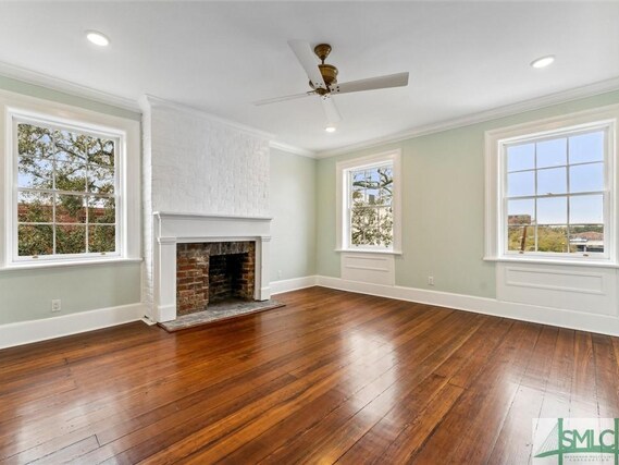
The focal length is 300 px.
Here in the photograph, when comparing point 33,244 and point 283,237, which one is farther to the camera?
point 283,237

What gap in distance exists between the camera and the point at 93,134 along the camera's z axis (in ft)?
10.8

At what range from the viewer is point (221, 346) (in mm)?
2798

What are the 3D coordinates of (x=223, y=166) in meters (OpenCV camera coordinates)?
(-1.21, -0.93, 4.10)

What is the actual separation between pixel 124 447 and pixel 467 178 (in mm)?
4554

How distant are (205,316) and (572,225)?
14.7 feet

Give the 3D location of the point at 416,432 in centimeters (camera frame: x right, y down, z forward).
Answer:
(59, 111, 167)

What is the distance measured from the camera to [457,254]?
4.29m

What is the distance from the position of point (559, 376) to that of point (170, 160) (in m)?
4.30

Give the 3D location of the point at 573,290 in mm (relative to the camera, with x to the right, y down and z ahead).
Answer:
(2962, 649, 3472)

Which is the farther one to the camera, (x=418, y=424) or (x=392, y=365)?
(x=392, y=365)

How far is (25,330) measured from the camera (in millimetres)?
2770

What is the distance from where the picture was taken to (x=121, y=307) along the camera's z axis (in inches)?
134

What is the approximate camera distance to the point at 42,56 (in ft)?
8.27

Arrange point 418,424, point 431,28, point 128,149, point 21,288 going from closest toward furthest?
point 418,424 → point 431,28 → point 21,288 → point 128,149

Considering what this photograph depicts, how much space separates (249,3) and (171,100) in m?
1.92

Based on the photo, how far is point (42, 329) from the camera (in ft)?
9.40

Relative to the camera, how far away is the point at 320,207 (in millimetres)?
5907

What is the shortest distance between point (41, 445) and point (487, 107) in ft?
16.8

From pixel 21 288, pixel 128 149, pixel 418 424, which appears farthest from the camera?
pixel 128 149

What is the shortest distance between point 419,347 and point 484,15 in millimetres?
2734

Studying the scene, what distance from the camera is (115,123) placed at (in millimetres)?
3371

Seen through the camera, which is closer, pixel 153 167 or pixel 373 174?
pixel 153 167
